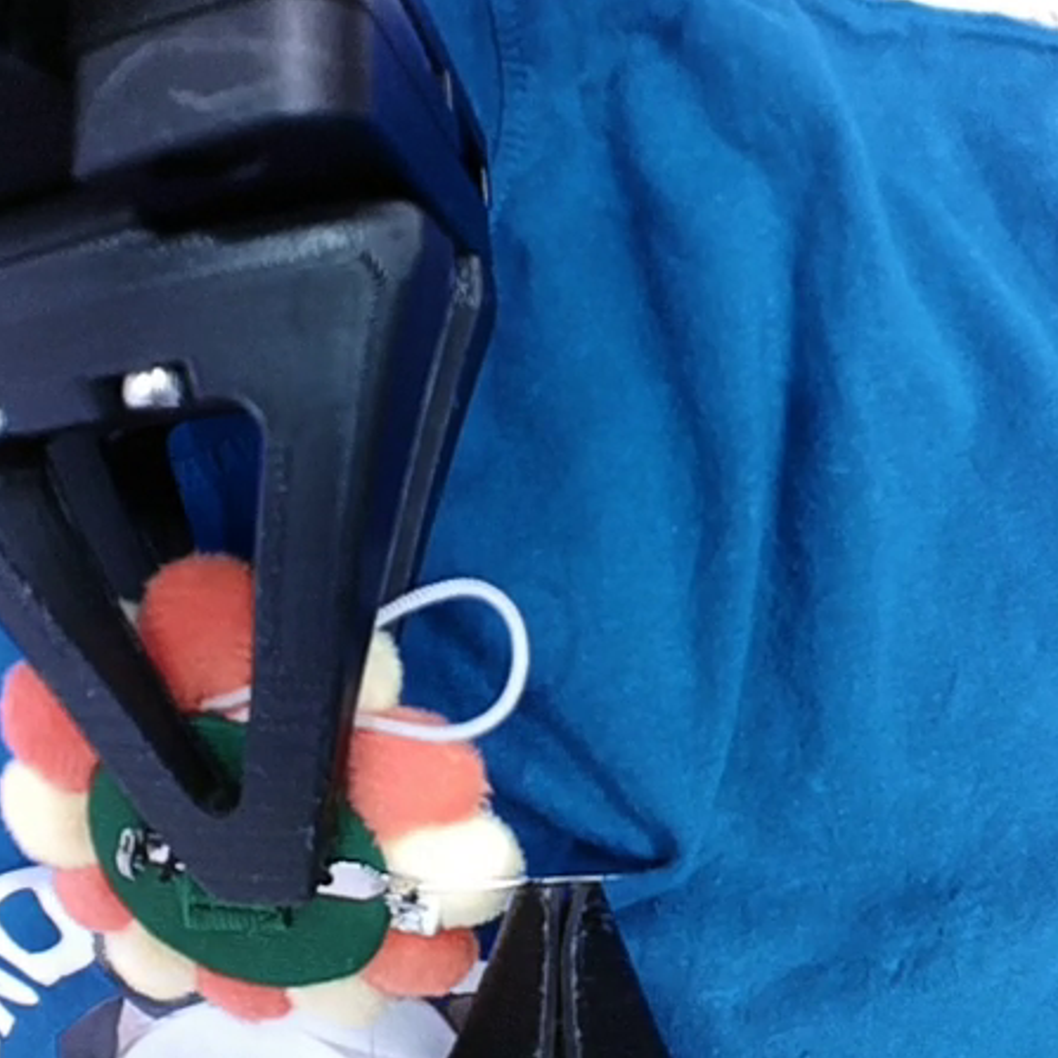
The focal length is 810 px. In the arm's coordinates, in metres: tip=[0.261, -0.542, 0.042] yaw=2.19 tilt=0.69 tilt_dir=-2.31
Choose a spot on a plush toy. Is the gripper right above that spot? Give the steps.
Plush toy: pixel (417, 822)
Where the gripper would land: (576, 890)
Offset right in the picture ≈ -0.015 m
Offset up in the picture ≈ 0.014 m
Picture right, in the arm's axes = (cos(yaw), sin(yaw)) = (cos(2.19), sin(2.19)) = (-0.580, 0.814)
Picture up, in the arm's axes = (-sin(yaw), cos(yaw)) = (-0.814, -0.580)
Move = offset right * picture right + offset up * picture up = -0.015 * (-0.580, 0.814) + 0.014 * (-0.814, -0.580) = (-0.003, -0.020) m
Goal = tip + move = (0.261, -0.542) + (-0.003, -0.020) = (0.258, -0.562) m
Length of the move = sqrt((-0.003)^2 + (-0.020)^2) = 0.02022 m
Lined up (within 0.02 m)? 0.02022 >= 0.02, so no
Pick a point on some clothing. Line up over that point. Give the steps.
Clothing: pixel (886, 484)
Where the gripper would land: (576, 890)
Offset right in the picture ≈ 0.045 m
Offset up in the picture ≈ 0.059 m
Picture right, in the arm's axes = (cos(yaw), sin(yaw)) = (cos(2.19), sin(2.19)) = (-0.580, 0.814)
Picture up, in the arm's axes = (-sin(yaw), cos(yaw)) = (-0.814, -0.580)
Move = offset right * picture right + offset up * picture up = 0.045 * (-0.580, 0.814) + 0.059 * (-0.814, -0.580) = (-0.074, 0.002) m
Goal = tip + move = (0.261, -0.542) + (-0.074, 0.002) = (0.187, -0.540) m
Length of the move = sqrt((-0.074)^2 + 0.002^2) = 0.074 m
Lined up before moving (within 0.02 m)? 0.074 >= 0.02, so no
